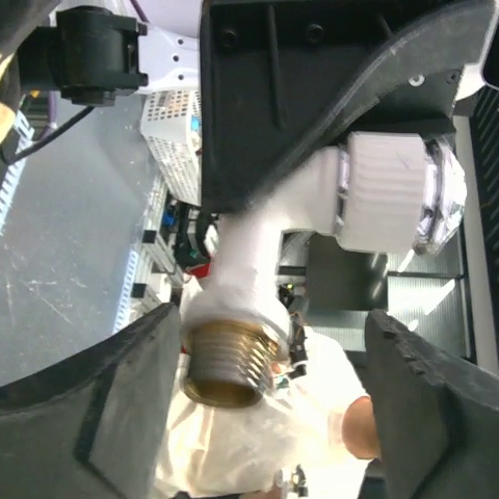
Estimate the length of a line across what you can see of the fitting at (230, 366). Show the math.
True span ≈ 2.0 cm
Endpoints: (228, 408), (234, 321)
Span in pixels = √((234 − 228)² + (408 − 321)²) = 87 px
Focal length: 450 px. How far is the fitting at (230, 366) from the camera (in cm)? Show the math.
Depth = focal length × true span / span in pixels = 450 × 2.0 / 87 = 10.3 cm
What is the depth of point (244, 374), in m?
0.096
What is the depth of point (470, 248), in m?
4.437
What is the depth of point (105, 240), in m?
0.729
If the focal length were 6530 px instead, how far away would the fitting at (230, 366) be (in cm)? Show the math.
Depth = focal length × true span / span in pixels = 6530 × 2.0 / 87 = 150.1 cm
